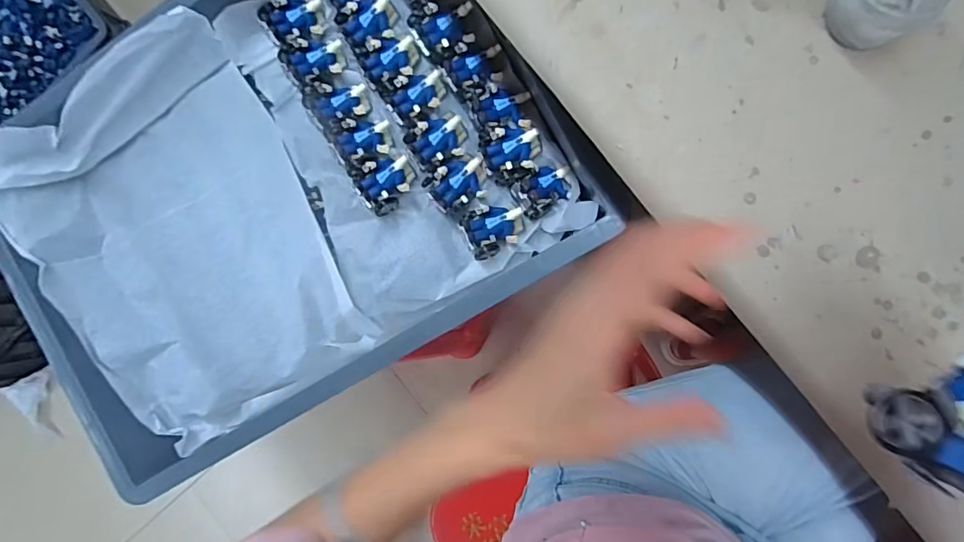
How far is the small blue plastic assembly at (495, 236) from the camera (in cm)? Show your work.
Opposite edges: (459, 227), (525, 227)
Real span ≈ 6.6 cm
Span in the image = 525 - 459 = 66 px
Focal length ≈ 500 px
Depth = focal length · real span / span in the image = 500 · 6.6 / 66 = 50.0 cm
